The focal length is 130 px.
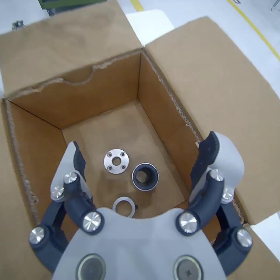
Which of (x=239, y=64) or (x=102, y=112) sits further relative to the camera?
(x=102, y=112)

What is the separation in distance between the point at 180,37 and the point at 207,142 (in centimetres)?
18.7

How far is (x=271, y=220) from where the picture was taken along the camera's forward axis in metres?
0.289

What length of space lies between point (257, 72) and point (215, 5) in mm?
2116

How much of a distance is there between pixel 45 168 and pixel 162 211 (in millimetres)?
247

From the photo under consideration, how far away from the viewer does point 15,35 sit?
0.608 feet

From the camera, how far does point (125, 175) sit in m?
0.302

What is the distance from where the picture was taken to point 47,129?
0.841 feet

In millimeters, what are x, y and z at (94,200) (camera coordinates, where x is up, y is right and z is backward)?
(-134, -103, -287)

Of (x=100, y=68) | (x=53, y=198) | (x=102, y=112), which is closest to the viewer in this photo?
(x=53, y=198)

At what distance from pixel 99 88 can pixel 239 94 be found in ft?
0.749

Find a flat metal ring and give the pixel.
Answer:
(124, 206)

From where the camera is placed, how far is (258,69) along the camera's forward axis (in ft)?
3.755

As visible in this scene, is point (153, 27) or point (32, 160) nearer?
point (32, 160)

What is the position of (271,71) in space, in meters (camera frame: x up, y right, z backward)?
(0.736, 1.407, -1.146)

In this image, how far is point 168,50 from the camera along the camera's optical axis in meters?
0.185

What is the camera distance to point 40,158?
8.03 inches

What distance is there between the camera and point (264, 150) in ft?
0.480
